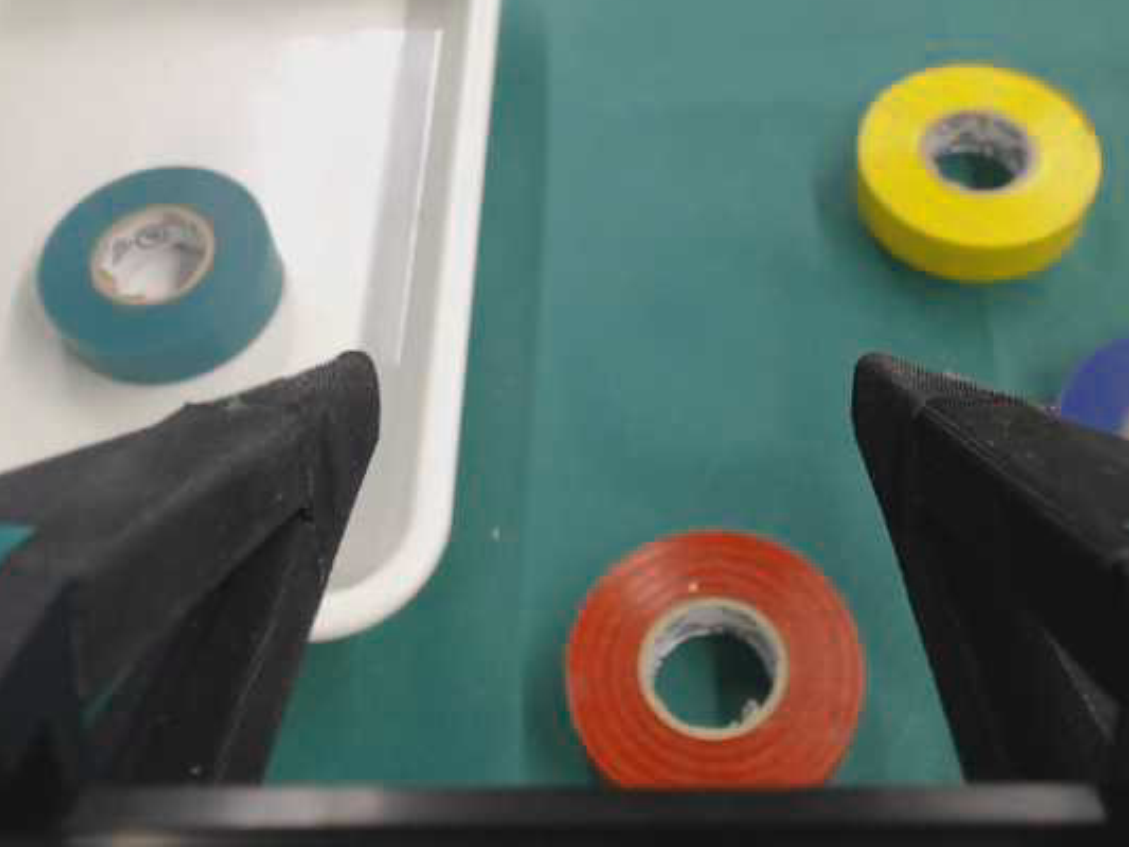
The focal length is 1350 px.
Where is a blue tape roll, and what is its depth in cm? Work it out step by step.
Pixel: (162, 269)
Edge pixels: (57, 327), (266, 223)
Size in pixels = √((266 − 57)² + (327 − 223)²) = 233 px
Actual size ≈ 6.8 cm
Depth = focal length × actual size / size in pixels = 1350 × 6.8 / 233 = 39.4 cm
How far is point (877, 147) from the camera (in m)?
0.426
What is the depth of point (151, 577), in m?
0.102
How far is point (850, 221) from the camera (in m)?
0.433
